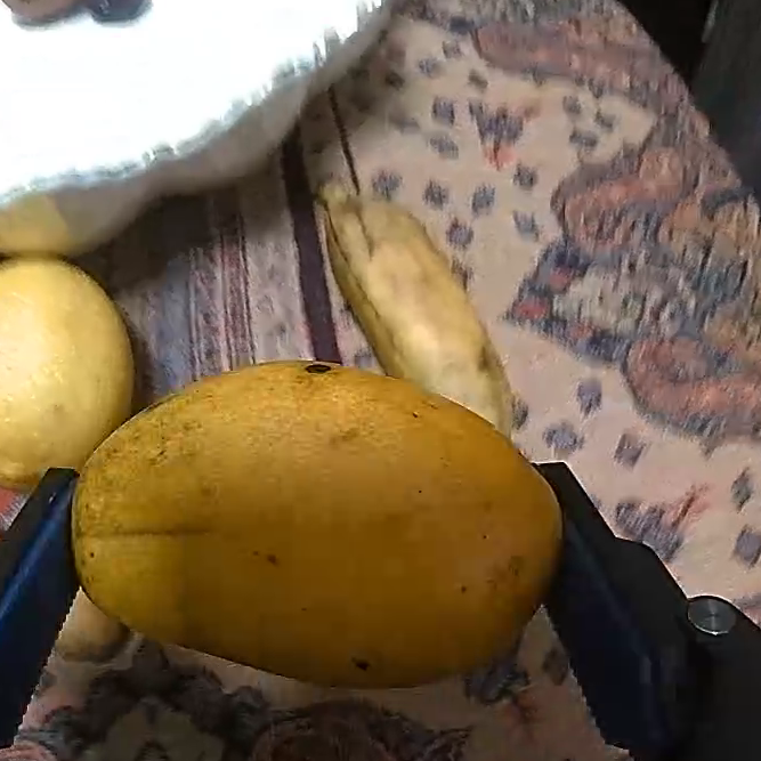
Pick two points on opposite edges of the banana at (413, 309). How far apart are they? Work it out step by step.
Actual span ~ 2.9 cm
Edges: (366, 336), (460, 284)
Span in pixels = sqrt((460 - 366)**2 + (336 - 284)**2) = 107 px
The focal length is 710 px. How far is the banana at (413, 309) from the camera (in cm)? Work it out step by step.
Distance from the camera = focal length * actual span / span in pixels = 710 * 2.9 / 107 = 19.2 cm
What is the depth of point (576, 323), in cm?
20.1
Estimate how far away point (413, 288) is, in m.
0.18
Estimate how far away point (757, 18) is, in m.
0.33
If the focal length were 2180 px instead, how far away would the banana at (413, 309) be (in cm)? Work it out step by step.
Distance from the camera = focal length * actual span / span in pixels = 2180 * 2.9 / 107 = 59.1 cm
